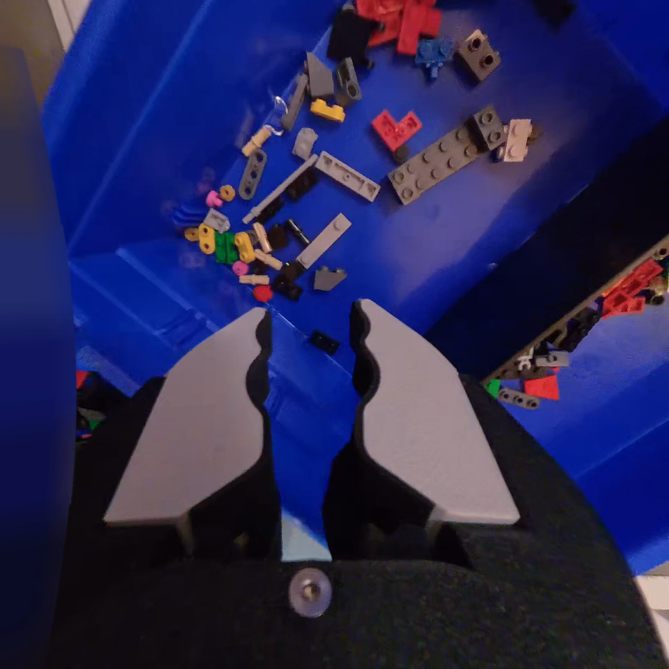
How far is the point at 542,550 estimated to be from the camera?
0.059 m

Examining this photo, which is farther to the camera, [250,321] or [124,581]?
[250,321]

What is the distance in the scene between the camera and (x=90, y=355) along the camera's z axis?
0.108m

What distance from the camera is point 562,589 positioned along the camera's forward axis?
5.5 cm

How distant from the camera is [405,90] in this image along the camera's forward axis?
0.165 m

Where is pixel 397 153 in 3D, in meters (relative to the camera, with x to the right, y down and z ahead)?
(0.027, -0.081, 0.168)

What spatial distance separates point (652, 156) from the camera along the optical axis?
0.483 feet

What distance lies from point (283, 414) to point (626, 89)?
19.6 centimetres

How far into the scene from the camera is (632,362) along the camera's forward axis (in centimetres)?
20.4

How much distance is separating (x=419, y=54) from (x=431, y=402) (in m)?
0.151

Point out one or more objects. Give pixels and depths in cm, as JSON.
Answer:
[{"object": "blue bin", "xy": [472, 240], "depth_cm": 18.5}, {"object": "small black plate", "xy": [324, 341], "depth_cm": 20.1}, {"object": "red round stud", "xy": [263, 292], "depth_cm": 19.1}, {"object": "dark grey slope brick", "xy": [330, 278], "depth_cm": 18.6}]

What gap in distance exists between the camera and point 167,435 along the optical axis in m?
0.075

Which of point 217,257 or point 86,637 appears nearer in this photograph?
point 86,637

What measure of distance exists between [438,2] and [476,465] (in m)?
0.181

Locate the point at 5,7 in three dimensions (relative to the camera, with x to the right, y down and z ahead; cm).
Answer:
(-15.3, -15.0, 16.3)

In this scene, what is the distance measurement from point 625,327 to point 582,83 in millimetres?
117

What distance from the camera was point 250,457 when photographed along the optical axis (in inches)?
2.81

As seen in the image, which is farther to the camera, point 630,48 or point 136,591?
point 630,48
